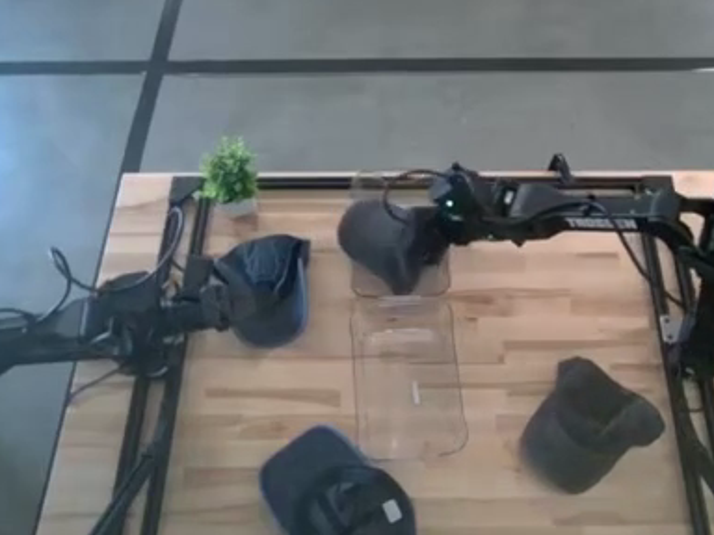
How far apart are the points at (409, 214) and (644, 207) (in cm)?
35.9
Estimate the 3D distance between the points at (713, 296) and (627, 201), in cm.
19.0
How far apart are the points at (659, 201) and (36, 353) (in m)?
0.918
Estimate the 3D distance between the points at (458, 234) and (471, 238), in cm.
3.3
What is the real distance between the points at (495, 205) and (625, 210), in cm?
18.1
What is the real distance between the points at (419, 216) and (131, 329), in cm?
48.3
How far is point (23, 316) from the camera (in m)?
0.846
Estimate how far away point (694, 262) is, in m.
0.711
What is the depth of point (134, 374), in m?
0.953
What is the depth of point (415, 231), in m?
0.933
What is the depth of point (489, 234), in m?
0.880
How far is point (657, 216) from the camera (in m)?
0.704
